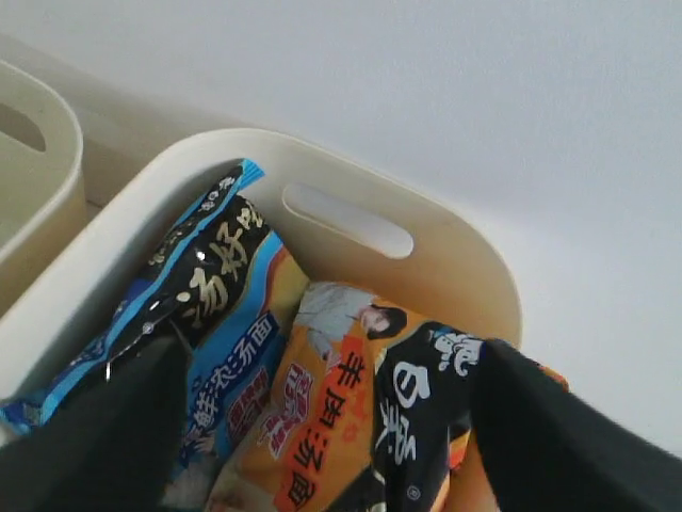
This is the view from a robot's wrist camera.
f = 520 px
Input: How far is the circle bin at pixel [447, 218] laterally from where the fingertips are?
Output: 5.3 cm right
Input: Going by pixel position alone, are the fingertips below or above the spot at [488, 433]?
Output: above
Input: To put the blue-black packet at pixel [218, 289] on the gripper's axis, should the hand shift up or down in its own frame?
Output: down
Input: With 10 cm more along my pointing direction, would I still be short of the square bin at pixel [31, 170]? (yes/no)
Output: yes
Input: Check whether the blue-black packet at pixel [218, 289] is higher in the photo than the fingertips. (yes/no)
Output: yes
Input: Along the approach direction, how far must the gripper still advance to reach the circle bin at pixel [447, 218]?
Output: about 13.1 cm
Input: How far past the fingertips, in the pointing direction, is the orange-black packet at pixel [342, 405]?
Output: about 7.5 cm
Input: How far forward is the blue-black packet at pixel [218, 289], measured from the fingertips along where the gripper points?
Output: about 11.0 cm
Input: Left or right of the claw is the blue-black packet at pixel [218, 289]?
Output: left
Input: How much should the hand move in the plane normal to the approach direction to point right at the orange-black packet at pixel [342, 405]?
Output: 0.3 cm right, then 6.9 cm down
